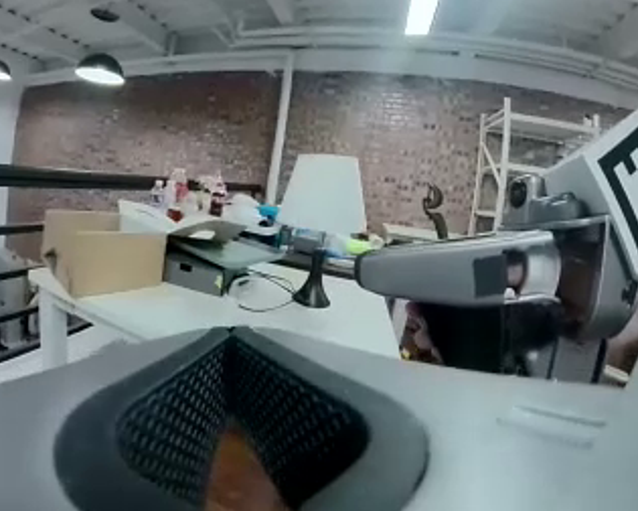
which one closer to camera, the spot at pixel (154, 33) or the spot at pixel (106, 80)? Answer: The spot at pixel (106, 80).
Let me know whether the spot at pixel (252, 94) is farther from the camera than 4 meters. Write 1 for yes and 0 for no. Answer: 0
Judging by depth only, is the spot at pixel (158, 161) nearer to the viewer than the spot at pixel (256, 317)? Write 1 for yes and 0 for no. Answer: 0
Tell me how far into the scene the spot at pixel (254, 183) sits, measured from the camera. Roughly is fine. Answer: 3.4 meters.
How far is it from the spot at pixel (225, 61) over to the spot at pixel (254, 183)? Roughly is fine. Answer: 1.6 meters.
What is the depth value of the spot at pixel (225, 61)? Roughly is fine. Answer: 3.1 meters.
